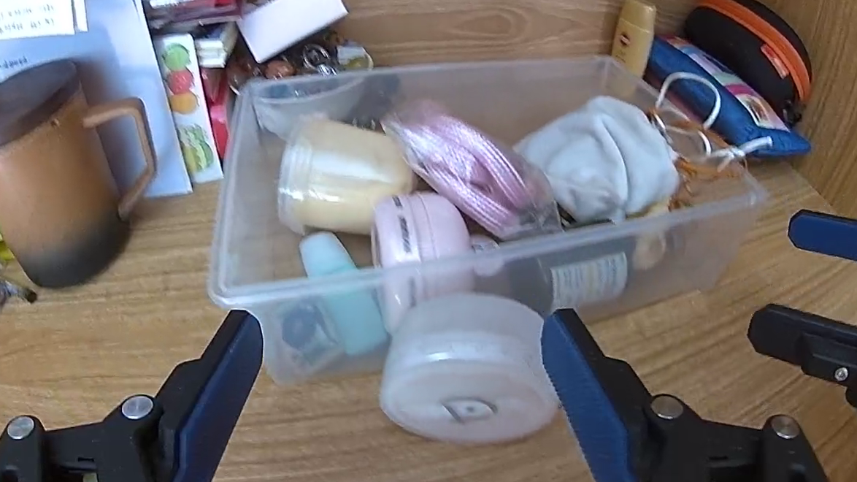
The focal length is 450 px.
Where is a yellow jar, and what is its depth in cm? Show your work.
Position in the image: (338, 180)
Edges: (334, 231), (359, 127)
Size in pixels = √((359 - 334)² + (231 - 127)²) = 107 px
Real size ≈ 5.6 cm
Distance from the camera = focal length · real size / size in pixels = 450 · 5.6 / 107 = 23.6 cm
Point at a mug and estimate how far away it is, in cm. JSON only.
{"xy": [39, 180], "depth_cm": 17.4}
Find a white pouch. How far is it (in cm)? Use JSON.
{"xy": [600, 155], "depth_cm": 22.8}
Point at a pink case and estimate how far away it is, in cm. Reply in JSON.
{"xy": [417, 230], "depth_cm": 17.5}
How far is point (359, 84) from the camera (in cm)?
26.5
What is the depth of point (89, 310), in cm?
20.7
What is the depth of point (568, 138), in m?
0.247
